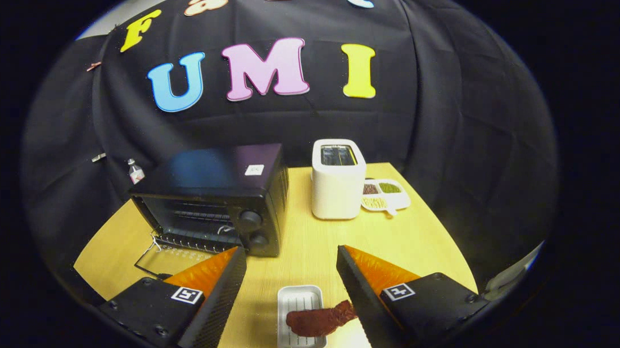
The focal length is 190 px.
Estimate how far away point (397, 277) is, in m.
0.08
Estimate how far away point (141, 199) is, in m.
0.32
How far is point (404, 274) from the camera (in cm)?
7.9
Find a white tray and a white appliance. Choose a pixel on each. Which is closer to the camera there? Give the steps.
White tray: at (298, 298), depth ≈ 22.9 cm
White appliance: at (339, 165), depth ≈ 39.0 cm
Comparison: 22.9 < 39.0
Answer: white tray
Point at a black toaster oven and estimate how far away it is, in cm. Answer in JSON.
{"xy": [210, 199], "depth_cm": 27.1}
